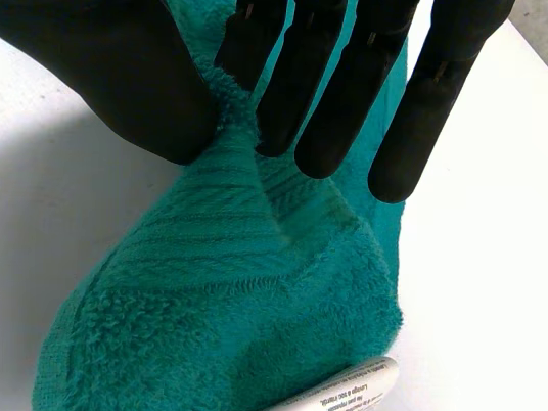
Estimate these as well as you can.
Prompt: Estimate the real-world distance between the spot at (160, 180) and the spot at (313, 161). No need to be exact. Spell it out.
Response: six centimetres

Prompt: Which of the spot at (160, 180) and the spot at (313, 161) is the camera farther from?
Response: the spot at (160, 180)

Prompt: I need the actual distance from the spot at (2, 52) to the spot at (157, 176), not the on-screen one. No need to be exact. Spell it out.
Response: seven centimetres

